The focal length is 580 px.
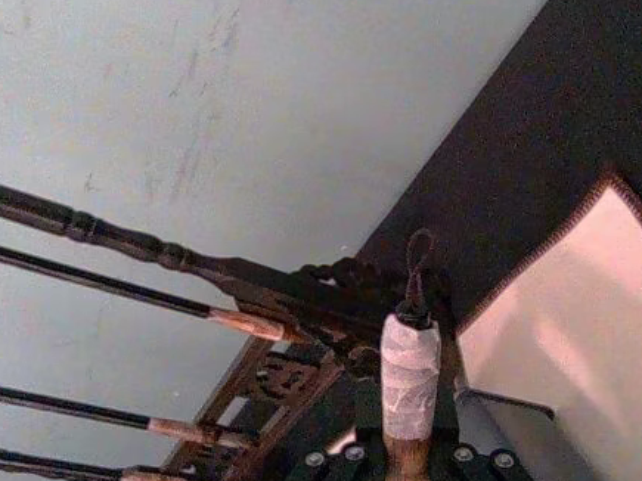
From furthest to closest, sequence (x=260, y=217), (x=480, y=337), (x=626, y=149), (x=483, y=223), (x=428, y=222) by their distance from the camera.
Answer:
(x=260, y=217) → (x=428, y=222) → (x=483, y=223) → (x=480, y=337) → (x=626, y=149)

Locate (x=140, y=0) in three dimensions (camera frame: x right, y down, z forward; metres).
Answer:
(-0.107, -0.144, 0.352)

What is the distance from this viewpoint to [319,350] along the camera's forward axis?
0.341 metres

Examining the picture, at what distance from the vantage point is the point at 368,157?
17.11 inches

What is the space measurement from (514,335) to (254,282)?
12.9cm

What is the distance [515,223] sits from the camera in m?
0.308

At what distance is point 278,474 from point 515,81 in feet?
1.190

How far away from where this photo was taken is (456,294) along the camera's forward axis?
0.340 m

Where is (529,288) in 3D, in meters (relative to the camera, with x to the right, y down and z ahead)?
(0.102, 0.024, 0.279)

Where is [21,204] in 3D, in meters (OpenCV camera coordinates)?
(-0.124, -0.015, 0.253)

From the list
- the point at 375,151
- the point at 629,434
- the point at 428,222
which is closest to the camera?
the point at 629,434

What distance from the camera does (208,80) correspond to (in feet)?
1.279

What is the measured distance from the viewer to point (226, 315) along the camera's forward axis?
28.7cm

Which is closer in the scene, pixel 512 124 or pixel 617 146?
pixel 617 146

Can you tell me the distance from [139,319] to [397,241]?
0.906ft

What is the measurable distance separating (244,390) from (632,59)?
0.279m

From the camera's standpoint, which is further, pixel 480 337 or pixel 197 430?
pixel 197 430

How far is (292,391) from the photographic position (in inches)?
14.14

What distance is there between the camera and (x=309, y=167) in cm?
44.2

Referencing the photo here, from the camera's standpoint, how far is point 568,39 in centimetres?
30.9

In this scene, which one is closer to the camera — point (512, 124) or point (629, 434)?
point (629, 434)

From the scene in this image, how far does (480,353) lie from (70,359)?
1.522ft

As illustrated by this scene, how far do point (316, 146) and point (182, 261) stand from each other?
18.3cm
